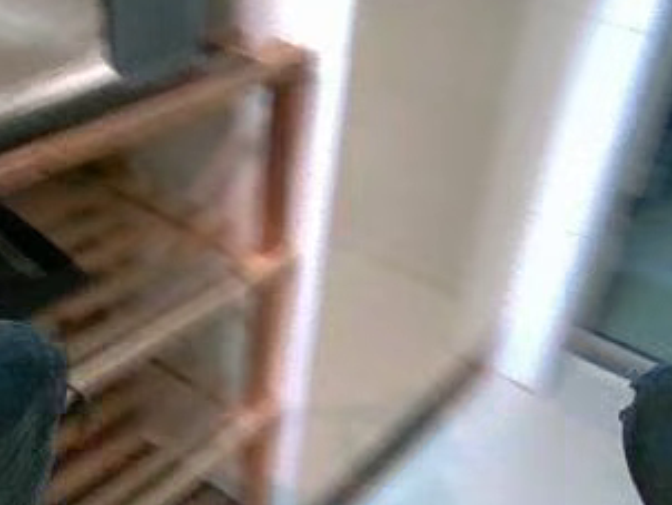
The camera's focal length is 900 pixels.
If I drew a straight line from the surface at 259,219 to the surface at 486,181, how long would it be? Reply in plain English.
I'd say 345mm.
Compute the depth of the surface at 219,272 in camera coordinates. Reply in plain English.
Roughly 769mm.
Give me the range from the camera to the surface at 486,181. Reply in plain English.
It's 1015mm away.
Report the point-to-point distance between the surface at 219,459 and the surface at 219,272. Reply in plain English.
I'd say 205mm.
Where along the depth axis is the surface at 259,219, counting from the camera? Reply in plain English.
764mm.
I'd like the distance from the camera to the surface at 350,190. Reply in plain English.
Approximately 792mm.
